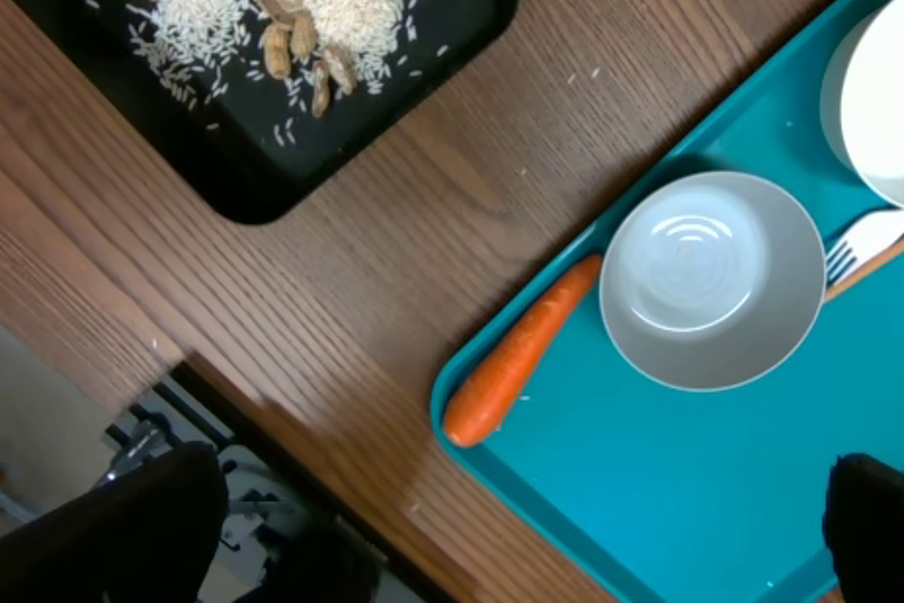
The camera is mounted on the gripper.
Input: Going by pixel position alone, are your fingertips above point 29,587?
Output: yep
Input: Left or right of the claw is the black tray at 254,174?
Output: left
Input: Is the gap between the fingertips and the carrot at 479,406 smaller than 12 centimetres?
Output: nope
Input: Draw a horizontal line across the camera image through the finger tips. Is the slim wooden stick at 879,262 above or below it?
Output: above
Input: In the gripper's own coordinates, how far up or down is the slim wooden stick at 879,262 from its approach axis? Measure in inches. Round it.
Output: 4 inches down
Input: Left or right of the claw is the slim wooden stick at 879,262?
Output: right
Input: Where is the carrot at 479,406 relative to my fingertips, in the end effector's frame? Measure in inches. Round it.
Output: 1 inch left; 6 inches down; 8 inches forward
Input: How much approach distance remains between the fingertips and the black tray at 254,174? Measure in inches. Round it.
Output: roughly 10 inches
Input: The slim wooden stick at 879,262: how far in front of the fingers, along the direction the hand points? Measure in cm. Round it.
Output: roughly 27 centimetres
